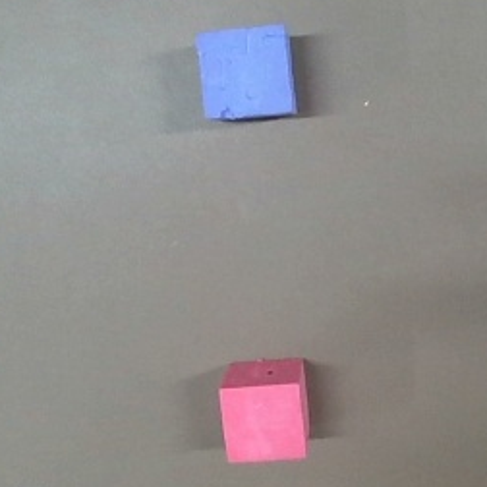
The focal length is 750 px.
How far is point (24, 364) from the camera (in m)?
0.609
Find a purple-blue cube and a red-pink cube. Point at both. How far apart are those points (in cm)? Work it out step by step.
Purple-blue cube: at (248, 74), depth ≈ 51.0 cm
Red-pink cube: at (267, 412), depth ≈ 55.2 cm
Difference across the image ≈ 23.9 cm
Depth difference = 55.2 - 51.0 = 4.2 cm
Straight-line distance = √(difference across the image² + depth difference²) = √(23.9² + 4.2²) = 24.3 cm
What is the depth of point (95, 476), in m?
0.625
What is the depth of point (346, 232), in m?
0.586
